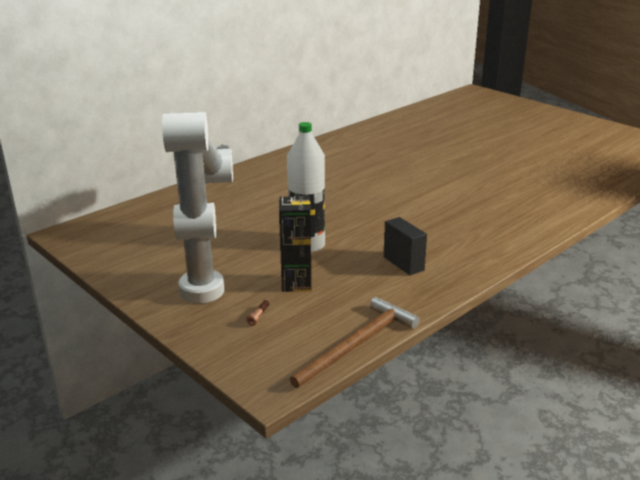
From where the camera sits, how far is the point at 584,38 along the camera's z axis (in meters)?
4.475

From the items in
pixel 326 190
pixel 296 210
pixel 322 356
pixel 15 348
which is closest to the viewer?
pixel 322 356

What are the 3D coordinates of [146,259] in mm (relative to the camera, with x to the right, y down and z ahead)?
(-415, 47, 1793)

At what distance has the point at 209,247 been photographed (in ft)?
5.242

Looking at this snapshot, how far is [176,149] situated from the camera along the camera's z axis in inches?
57.16

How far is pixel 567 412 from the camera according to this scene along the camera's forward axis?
2.212m

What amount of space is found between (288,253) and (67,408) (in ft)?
3.273

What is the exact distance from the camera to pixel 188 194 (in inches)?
59.45

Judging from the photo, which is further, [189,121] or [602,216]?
[602,216]

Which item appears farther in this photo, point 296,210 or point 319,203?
point 319,203

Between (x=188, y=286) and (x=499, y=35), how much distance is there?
3.248 metres

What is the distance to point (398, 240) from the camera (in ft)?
5.640

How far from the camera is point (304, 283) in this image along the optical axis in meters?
1.654

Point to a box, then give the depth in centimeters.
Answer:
(405, 245), 170.0 centimeters

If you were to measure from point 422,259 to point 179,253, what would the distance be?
584 millimetres

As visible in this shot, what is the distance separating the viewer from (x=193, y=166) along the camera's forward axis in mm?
1479

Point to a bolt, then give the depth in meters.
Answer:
(257, 313), 1.557 meters

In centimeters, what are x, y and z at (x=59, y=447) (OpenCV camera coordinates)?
(-73.0, 58.2, 210.1)

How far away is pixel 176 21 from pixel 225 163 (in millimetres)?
576
